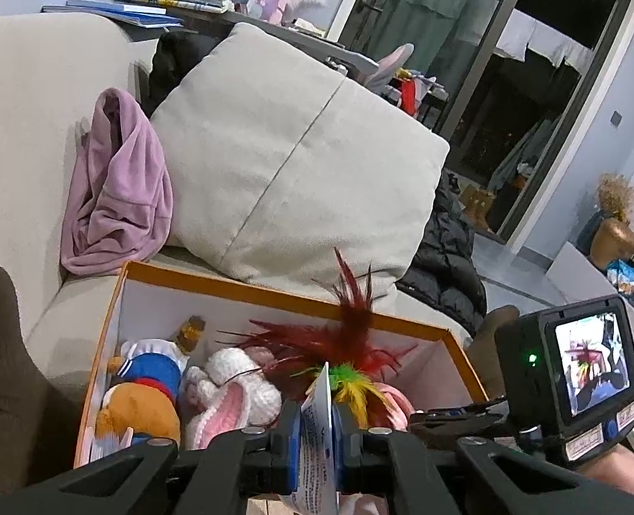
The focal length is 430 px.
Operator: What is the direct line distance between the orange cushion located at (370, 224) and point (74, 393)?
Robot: No orange cushion visible.
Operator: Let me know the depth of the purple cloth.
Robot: 16.9 inches.
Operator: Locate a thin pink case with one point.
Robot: Not in this picture.
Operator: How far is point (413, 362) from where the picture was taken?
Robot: 15.8 inches.
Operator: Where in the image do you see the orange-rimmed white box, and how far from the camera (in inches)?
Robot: (259, 291), 13.0 inches
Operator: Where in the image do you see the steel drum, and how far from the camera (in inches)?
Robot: Can't see any steel drum.
